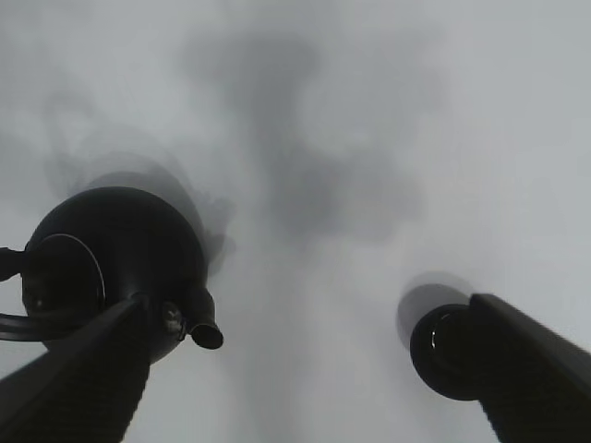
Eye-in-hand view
the point at x=332, y=391 depth - 335 mm
the point at x=482, y=233 range from camera - 296 mm
est. distance the point at x=332, y=391 to the point at x=162, y=79 - 263 mm
the point at x=460, y=232 distance from viewpoint - 301 mm
viewer distance to the point at x=67, y=22 - 388 mm
